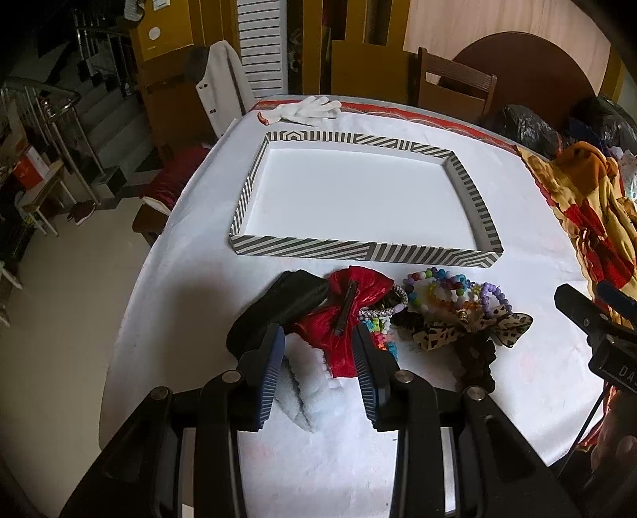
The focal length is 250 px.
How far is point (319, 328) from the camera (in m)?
0.200
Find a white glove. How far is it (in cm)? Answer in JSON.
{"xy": [307, 110], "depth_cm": 46.6}
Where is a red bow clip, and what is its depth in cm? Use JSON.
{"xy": [346, 315], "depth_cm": 20.6}
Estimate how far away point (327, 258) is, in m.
0.270
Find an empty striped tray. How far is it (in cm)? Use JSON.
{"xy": [358, 251], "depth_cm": 25.6}
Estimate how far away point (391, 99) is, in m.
0.845
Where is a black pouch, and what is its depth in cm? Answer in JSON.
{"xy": [279, 307], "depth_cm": 20.4}
